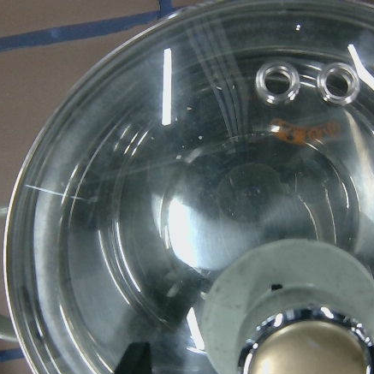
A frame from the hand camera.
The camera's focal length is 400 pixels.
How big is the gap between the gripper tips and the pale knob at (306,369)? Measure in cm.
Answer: 3.8 centimeters
